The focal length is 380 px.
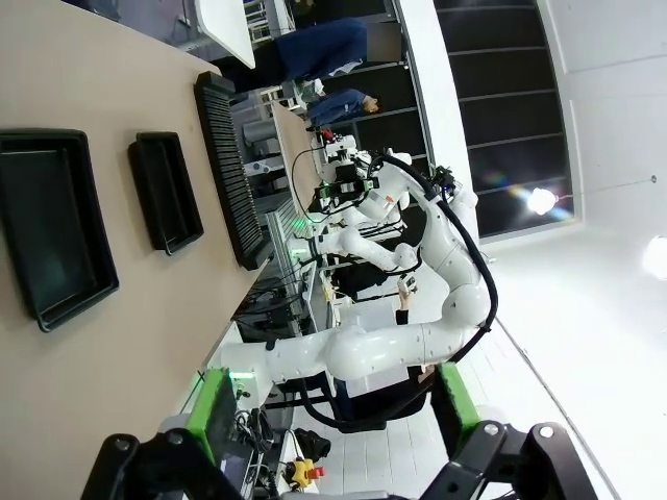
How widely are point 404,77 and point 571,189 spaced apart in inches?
128.58

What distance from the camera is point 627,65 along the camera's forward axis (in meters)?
3.26

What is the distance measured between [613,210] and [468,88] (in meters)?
2.83

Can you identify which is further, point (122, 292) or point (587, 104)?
point (587, 104)

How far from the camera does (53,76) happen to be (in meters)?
0.32

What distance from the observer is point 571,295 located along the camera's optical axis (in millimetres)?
3915

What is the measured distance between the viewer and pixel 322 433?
309.0 centimetres

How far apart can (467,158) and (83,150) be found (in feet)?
17.73

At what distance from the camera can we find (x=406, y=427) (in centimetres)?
288.4

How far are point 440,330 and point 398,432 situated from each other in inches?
92.36

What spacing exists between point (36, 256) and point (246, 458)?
0.60 metres

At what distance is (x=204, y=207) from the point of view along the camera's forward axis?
74.5 centimetres

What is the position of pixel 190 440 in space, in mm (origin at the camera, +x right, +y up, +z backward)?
(-42, -55, -97)

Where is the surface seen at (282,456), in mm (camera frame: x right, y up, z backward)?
(-164, -653, -1095)

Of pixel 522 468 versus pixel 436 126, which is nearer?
pixel 522 468

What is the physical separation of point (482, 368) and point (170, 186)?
357.3cm

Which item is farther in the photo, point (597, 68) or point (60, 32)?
point (597, 68)

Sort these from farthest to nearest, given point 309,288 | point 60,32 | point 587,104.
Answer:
point 587,104 > point 309,288 > point 60,32

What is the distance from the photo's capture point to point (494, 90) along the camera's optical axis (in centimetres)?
492.0

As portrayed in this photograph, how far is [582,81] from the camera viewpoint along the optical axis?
4251mm

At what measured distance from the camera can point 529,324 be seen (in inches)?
148.19

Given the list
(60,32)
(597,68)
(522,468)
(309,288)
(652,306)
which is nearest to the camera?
(522,468)

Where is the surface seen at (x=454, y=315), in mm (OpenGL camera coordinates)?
(303, -149, -900)
